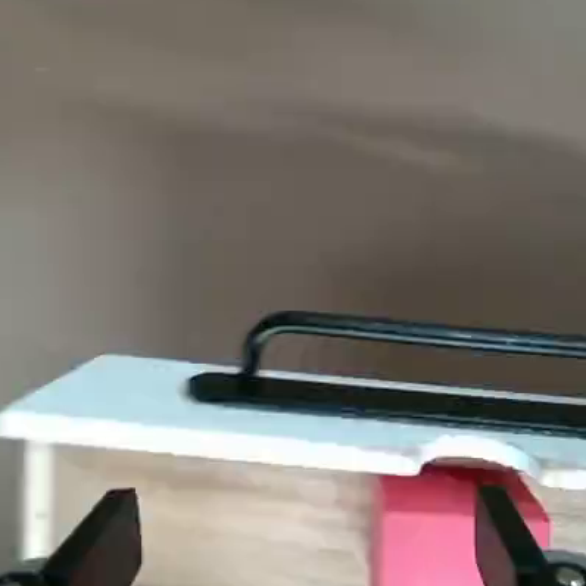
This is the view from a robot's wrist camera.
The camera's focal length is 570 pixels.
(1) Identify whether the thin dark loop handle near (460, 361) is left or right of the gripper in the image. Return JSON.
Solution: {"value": "right"}
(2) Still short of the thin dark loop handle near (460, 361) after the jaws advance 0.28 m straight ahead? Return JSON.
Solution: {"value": false}
